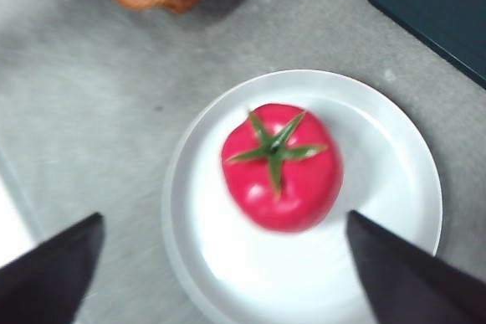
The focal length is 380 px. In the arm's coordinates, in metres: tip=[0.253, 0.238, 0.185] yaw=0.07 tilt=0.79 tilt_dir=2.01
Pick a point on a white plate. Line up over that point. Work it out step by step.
White plate: at (260, 280)
Going straight down, the gripper lands at: (301, 251)
Gap right in the image ≈ -0.029 m
Gap up in the image ≈ -0.020 m
Image right, in the arm's axes = (cos(yaw), sin(yaw)) = (cos(0.07), sin(0.07)) = (0.998, 0.070)
Image up, in the arm's axes = (-sin(yaw), cos(yaw)) = (-0.070, 0.998)
Move = gap right · image right + gap up · image up = -0.029 · (0.998, 0.070) + (-0.020) · (-0.070, 0.998) = (-0.028, -0.022) m
Target = tip + move = (0.253, 0.238) + (-0.028, -0.022) = (0.225, 0.216) m
Distance to move = √((-0.028)² + (-0.022)²) = 0.036 m
Lined up before the move (within 0.02 m)? 0.036 ≥ 0.02, so no
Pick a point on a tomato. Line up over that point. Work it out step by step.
Tomato: at (282, 167)
Going straight down, the gripper lands at: (301, 251)
Gap right in the image ≈ 0.000 m
Gap up in the image ≈ 0.044 m
Image right, in the arm's axes = (cos(yaw), sin(yaw)) = (cos(0.07), sin(0.07)) = (0.998, 0.070)
Image up, in the arm's axes = (-sin(yaw), cos(yaw)) = (-0.070, 0.998)
Move = gap right · image right + gap up · image up = 0.000 · (0.998, 0.070) + 0.044 · (-0.070, 0.998) = (-0.003, 0.044) m
Target = tip + move = (0.253, 0.238) + (-0.003, 0.044) = (0.250, 0.282) m
Distance to move = √((-0.003)² + 0.044²) = 0.044 m
Lined up before the move (within 0.02 m)? 0.044 ≥ 0.02, so no
